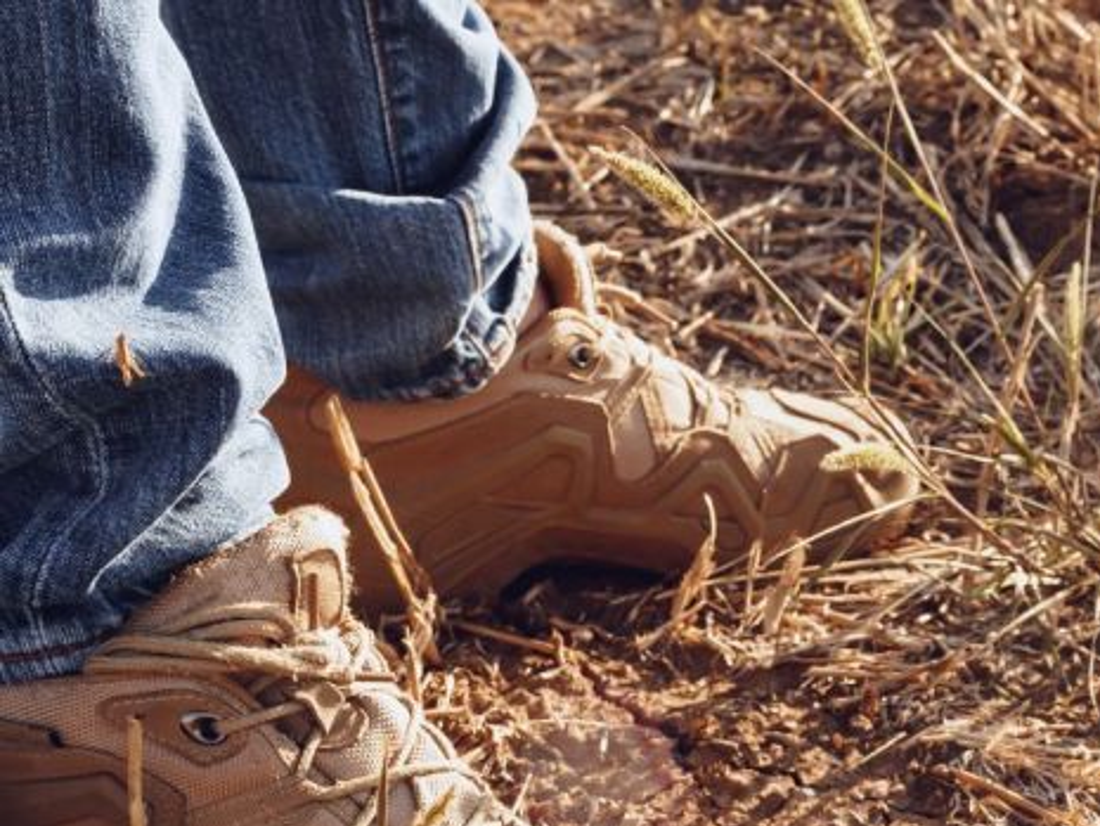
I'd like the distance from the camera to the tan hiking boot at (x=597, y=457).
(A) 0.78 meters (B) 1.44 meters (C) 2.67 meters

B

